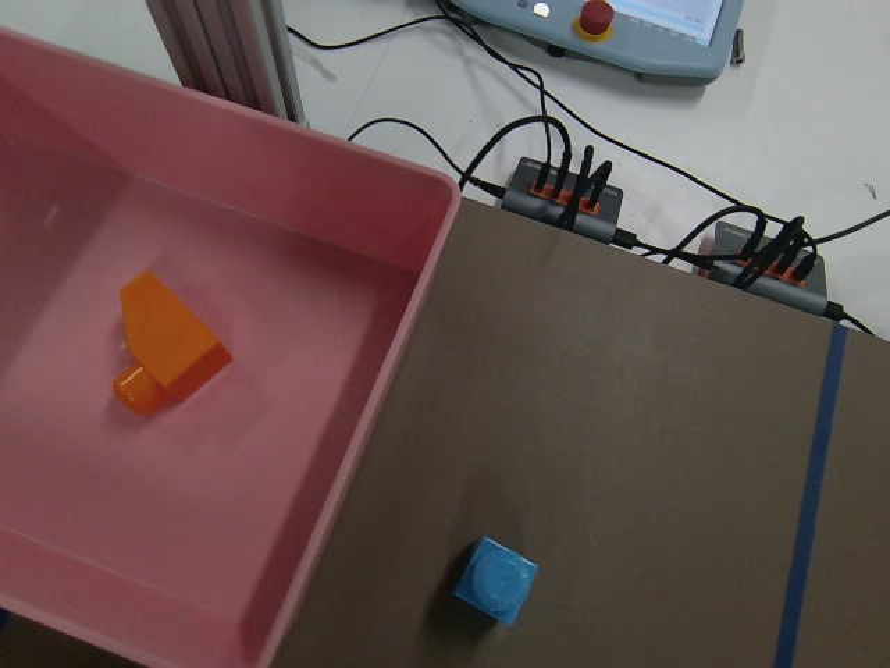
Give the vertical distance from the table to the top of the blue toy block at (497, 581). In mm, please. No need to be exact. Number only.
57
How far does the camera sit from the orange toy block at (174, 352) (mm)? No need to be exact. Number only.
344
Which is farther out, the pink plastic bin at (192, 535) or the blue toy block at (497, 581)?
pink plastic bin
